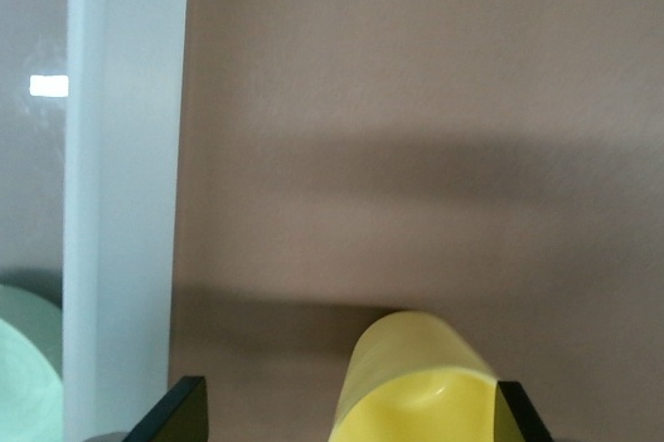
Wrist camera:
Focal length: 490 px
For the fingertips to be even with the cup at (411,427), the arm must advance 77 mm.
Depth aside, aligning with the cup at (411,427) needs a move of 24 mm right and 47 mm down.
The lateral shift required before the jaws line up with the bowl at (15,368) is 170 mm left.
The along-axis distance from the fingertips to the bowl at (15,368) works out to 71 mm.
